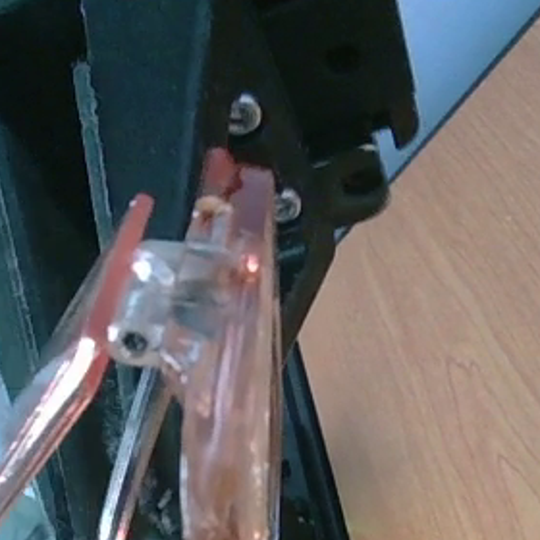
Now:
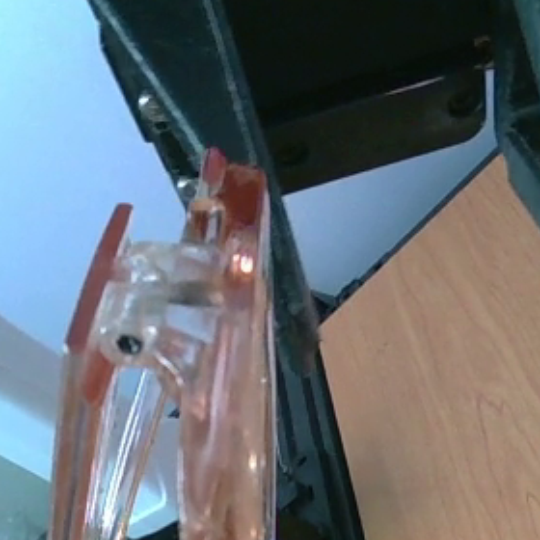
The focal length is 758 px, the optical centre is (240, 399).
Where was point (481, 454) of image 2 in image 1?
[451, 417]
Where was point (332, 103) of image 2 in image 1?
moved
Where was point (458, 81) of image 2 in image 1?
moved
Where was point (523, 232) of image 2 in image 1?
[486, 186]
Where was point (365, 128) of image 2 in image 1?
moved
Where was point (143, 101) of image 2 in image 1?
moved
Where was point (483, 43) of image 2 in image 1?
moved
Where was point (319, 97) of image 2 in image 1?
moved
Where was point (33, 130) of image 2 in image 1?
out of view
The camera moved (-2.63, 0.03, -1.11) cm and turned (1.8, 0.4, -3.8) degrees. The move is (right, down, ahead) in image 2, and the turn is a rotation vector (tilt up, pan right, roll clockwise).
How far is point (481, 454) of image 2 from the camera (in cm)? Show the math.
Same point in image 1: (451, 417)
Lens distortion: small
With the camera's turn undone = (451, 417) rotated by (-1.8, -0.4, 3.8) degrees = (443, 455)
Shift in x = 443 - 481 = -38 px
Pixels from centre = 443 - 240 = 203 px
Depth = (focal length * move right - pixels from centre * move ahead) / shift = (758 * (-2.63) - 203 * (-1.11)) / (-38) = (-1993.54 - (-225.33)) / (-38) = -1768.21 / (-38) = 46.5 cm
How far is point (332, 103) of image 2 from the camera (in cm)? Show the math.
Same point in image 1: it moved, so can't triangulate
Depth ~ 15.9 cm
